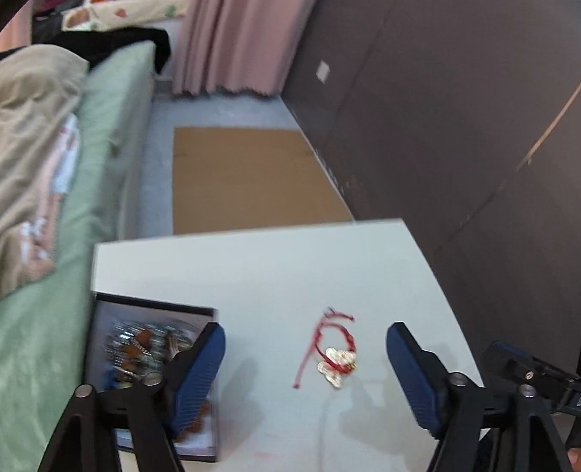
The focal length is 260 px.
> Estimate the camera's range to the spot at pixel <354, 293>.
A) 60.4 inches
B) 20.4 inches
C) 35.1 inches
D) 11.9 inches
D
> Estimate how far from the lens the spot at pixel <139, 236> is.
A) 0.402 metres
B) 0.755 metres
B
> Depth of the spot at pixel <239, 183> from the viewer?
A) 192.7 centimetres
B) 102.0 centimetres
B
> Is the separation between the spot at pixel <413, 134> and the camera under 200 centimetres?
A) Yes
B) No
A
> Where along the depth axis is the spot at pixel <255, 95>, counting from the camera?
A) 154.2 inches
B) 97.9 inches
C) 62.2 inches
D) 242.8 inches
C
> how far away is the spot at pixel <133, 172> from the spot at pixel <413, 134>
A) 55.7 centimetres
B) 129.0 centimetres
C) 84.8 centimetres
C
